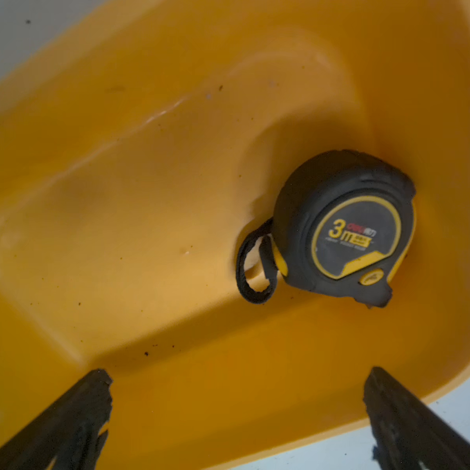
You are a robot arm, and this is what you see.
Please state the horizontal and vertical adjustment that aligns the gripper's axis with the storage box @ (x=150, y=121). (in inches)
Answer:
left by 1.6 inches, up by 3.0 inches
What is the remaining forward travel for the fingers to reach the storage box @ (x=150, y=121)? (in inches)
Answer:
2.7 inches
